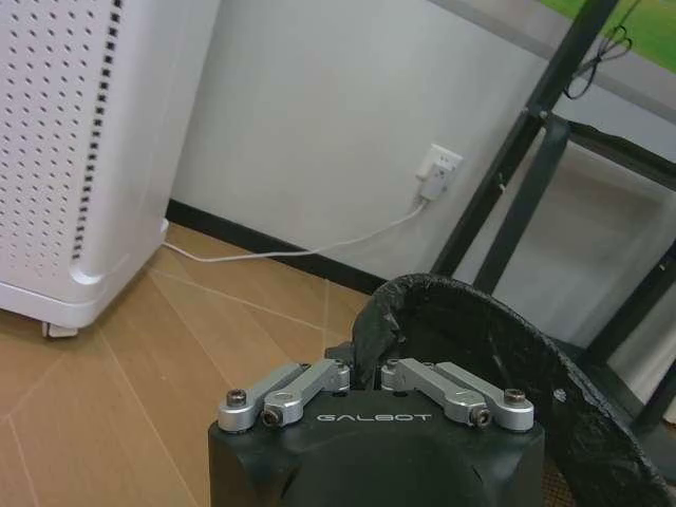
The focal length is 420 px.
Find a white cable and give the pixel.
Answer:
(303, 252)

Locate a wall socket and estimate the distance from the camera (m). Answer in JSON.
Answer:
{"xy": [437, 170], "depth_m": 0.980}

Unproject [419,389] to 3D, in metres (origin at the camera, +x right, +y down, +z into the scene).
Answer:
(0.032, 0.052, 0.166)

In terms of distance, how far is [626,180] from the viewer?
1.015 m

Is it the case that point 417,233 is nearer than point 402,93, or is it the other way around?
point 402,93

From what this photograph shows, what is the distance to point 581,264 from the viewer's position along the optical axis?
1113 millimetres

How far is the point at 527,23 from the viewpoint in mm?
871

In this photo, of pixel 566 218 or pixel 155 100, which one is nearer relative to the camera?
pixel 155 100

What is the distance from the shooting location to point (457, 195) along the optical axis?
1031mm

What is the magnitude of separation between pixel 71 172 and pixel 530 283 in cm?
107.8

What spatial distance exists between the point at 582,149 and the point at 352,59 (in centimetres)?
58.4

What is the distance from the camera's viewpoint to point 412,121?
0.958 metres

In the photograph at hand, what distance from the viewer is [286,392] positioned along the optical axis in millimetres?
151

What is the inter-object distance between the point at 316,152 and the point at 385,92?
0.206 metres

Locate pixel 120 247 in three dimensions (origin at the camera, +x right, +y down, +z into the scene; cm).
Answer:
(-32.1, -1.6, 60.9)

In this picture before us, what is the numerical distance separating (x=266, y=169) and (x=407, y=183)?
343 mm

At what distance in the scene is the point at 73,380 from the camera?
0.576 metres

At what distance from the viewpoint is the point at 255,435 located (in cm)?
13.7

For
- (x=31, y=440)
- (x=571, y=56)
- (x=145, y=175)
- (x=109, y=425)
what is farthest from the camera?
(x=571, y=56)
